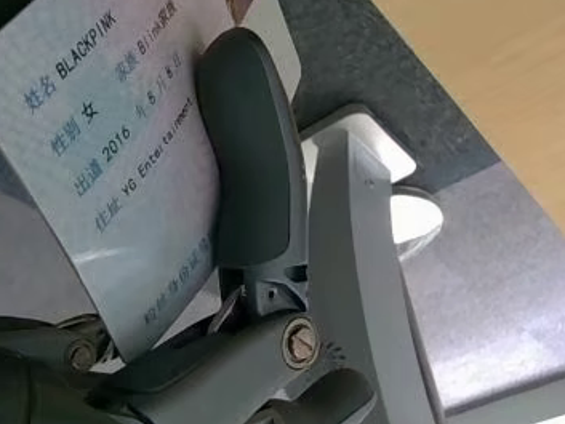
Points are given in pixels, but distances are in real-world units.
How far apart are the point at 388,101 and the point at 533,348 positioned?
171.7 cm

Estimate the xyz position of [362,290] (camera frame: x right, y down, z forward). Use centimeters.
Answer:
(14.5, 14.4, 127.4)

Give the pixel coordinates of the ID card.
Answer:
(114, 146)

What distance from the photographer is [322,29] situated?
4.150 ft

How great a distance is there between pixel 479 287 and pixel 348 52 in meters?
1.190

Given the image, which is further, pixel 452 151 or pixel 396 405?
pixel 452 151

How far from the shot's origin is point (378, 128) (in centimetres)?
145.7

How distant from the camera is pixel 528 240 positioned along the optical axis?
204.1 cm

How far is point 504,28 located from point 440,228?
1613mm

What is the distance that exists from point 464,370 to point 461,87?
8.830 feet

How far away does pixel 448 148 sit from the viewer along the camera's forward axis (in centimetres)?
161.0

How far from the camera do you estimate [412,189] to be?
5.601 ft

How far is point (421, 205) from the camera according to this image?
1763mm

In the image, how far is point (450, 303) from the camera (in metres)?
2.320

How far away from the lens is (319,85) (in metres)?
1.382

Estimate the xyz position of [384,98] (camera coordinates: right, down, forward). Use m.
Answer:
(0.209, -0.234, 1.439)
